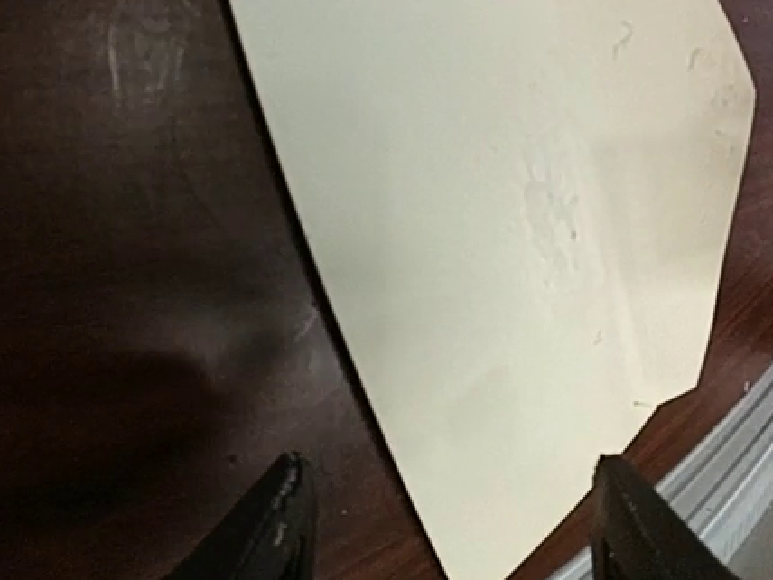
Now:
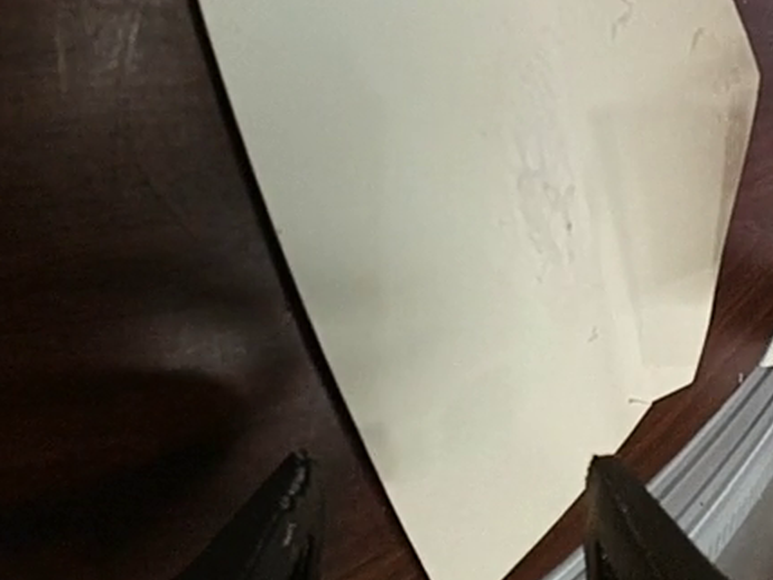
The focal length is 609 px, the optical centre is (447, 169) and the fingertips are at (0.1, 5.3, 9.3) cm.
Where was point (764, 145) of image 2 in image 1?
[764, 160]
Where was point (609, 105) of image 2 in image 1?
[610, 122]
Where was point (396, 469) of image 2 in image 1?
[412, 460]
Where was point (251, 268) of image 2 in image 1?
[282, 269]
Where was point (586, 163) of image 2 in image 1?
[588, 175]
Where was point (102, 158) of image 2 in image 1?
[150, 168]
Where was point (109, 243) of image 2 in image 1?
[155, 244]
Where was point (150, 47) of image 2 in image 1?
[194, 70]
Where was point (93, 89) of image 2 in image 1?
[142, 107]
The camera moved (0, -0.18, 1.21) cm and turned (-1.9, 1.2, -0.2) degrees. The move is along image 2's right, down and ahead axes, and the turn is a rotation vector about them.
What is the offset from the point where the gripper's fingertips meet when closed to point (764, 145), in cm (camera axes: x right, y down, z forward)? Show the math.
Same point in image 1: (764, 160)
Lens distortion: too large to triangulate
Depth ≈ 29.2 cm
Right of the camera ≈ 16.8 cm
Down from the camera ≈ -1.3 cm
From the fingertips = (right, down, depth) - fingertips = (16.8, -1.3, 29.2) - (0.1, 5.3, 9.3) = (16.7, -6.6, 19.9) cm
Between the fingers? no
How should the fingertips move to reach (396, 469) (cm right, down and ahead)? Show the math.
Same point in image 1: (412, 460)
Lens distortion: large, but it mostly cancels out here
Corrected for the turn = (412, 460) rotated by (1.9, -1.2, 0.2) degrees = (399, 436)
Disparity in y = 436 - 469 = -33 px
Pixels from centre = 436 - 169 = 267 px
Depth = (focal length × move down - pixels from centre × move ahead) / disparity = (609 × (-0.18) - 267 × 1.21) / (-33) = (-109.62 - 323.07) / (-33) = -432.69 / (-33) = 13.1 cm
Right of the camera ≈ -1.2 cm
Down from the camera ≈ 7.0 cm
From the fingertips = (right, down, depth) - fingertips = (-1.2, 7.0, 13.1) - (0.1, 5.3, 9.3) = (-1.3, 1.7, 3.8) cm
Between the fingers? no
